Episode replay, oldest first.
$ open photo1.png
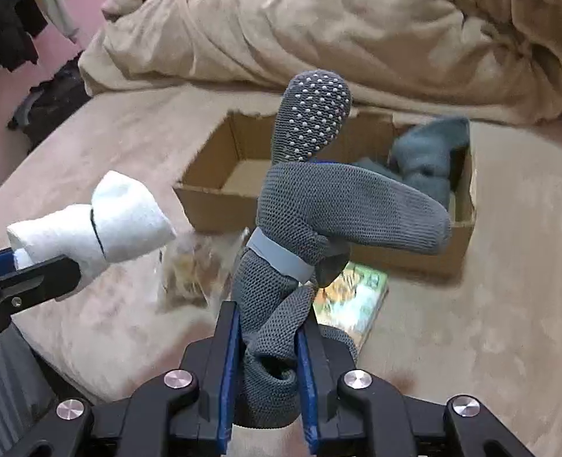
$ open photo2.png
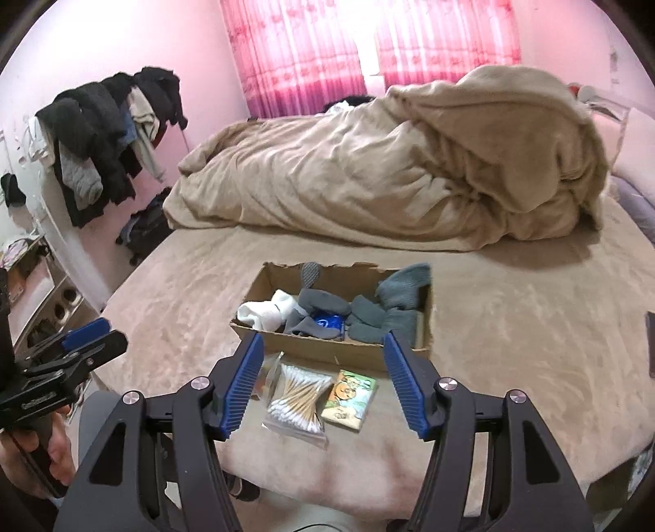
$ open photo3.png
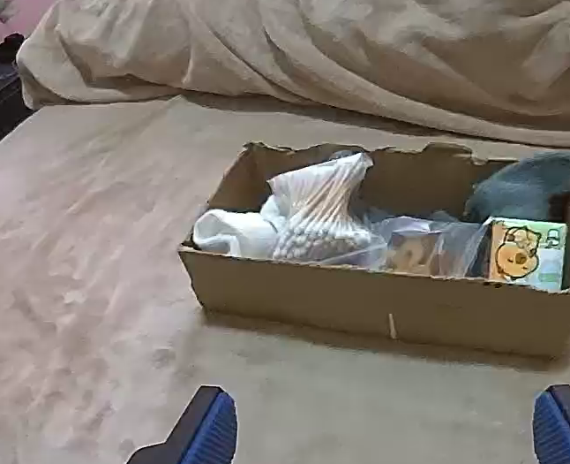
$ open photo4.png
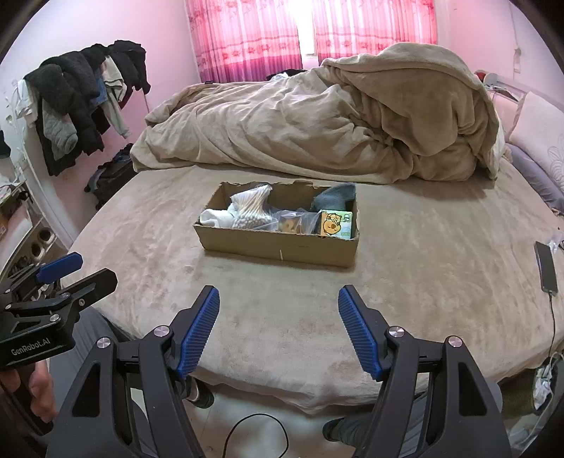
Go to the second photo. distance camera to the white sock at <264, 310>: 33.0 cm
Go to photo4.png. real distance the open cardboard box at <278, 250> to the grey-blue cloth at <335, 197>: 13.1 cm
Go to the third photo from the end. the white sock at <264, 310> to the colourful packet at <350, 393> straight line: 15.5 cm
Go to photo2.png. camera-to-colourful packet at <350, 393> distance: 26.3 cm
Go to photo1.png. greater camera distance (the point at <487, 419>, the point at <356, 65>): The point at <356, 65>
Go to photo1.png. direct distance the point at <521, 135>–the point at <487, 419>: 45.5 cm
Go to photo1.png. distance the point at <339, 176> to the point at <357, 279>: 16.5 cm
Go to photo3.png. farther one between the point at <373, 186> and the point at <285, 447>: The point at <373, 186>
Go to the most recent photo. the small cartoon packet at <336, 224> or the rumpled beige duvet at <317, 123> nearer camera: The small cartoon packet
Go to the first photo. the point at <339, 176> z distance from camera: 11.4 cm
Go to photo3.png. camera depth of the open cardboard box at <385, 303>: 32.1 cm
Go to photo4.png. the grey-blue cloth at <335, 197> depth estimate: 35.5 cm
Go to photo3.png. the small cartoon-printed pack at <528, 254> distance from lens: 30.0 cm
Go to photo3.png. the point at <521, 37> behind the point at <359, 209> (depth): 6.3 cm
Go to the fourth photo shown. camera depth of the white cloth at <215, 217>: 34.0 cm
